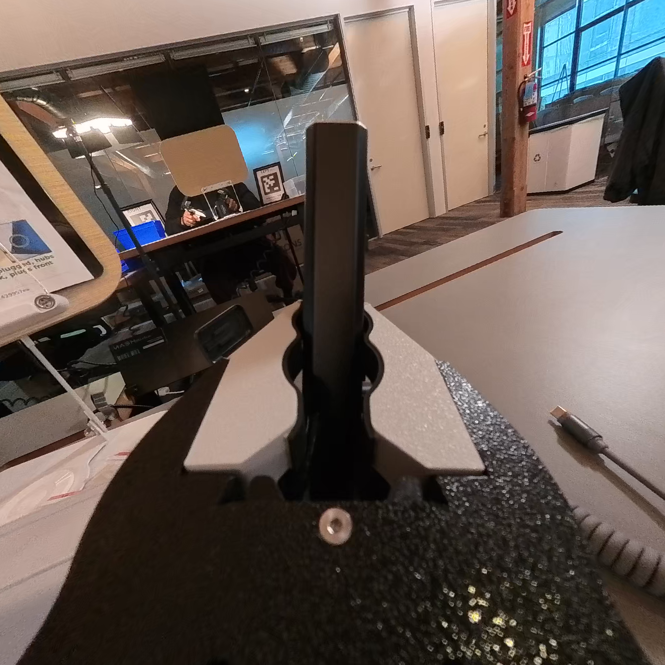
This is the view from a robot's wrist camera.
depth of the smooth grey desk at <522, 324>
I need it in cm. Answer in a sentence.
It's about 31 cm away.
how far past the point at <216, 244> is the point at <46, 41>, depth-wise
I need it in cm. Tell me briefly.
by 92 cm
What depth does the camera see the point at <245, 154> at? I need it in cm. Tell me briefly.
About 325 cm from the camera.
